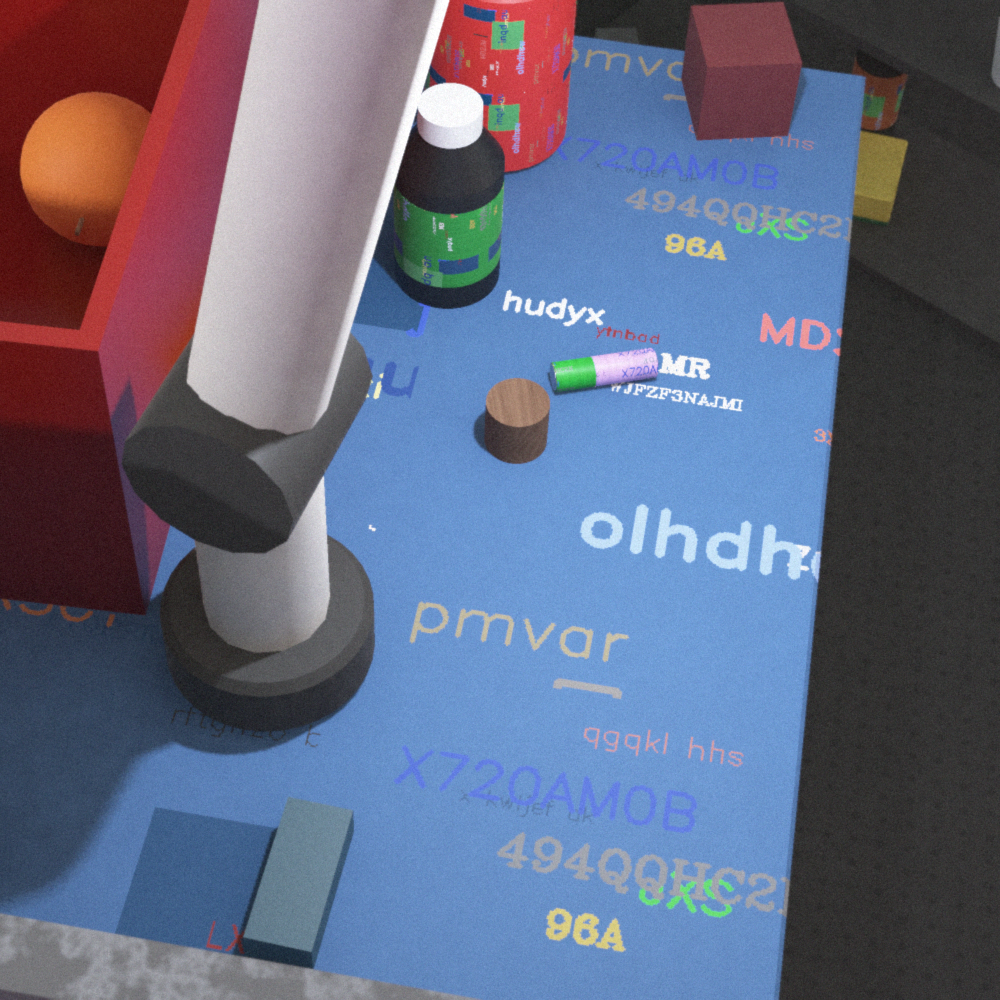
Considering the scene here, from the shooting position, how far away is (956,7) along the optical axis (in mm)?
2052

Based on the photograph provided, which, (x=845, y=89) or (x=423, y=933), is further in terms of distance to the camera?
(x=845, y=89)

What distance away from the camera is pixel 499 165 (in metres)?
0.945

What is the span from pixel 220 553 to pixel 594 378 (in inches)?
9.77

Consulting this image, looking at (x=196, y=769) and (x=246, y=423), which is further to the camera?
(x=196, y=769)

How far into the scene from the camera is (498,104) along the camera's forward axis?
3.314 ft

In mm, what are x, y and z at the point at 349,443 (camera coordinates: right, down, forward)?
(-70, -26, 938)

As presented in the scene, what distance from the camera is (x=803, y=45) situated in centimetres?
245.4

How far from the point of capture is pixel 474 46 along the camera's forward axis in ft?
3.228

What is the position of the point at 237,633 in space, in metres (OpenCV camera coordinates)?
(-0.106, 0.054, 0.816)

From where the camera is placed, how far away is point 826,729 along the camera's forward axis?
1855mm

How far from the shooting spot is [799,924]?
68.23 inches

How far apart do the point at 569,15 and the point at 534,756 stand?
1.240 ft

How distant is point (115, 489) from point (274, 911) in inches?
7.01

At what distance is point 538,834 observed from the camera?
816 millimetres

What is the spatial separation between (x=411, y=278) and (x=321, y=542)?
0.753ft
